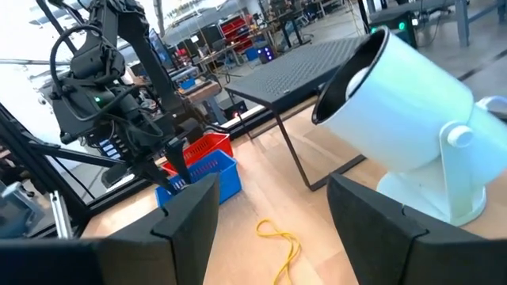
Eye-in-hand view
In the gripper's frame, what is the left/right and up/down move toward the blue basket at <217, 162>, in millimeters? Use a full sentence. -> It's 87mm to the left and 179mm down in the gripper's frame.
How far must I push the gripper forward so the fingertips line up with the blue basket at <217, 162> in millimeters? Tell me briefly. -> 403mm along the approach axis.
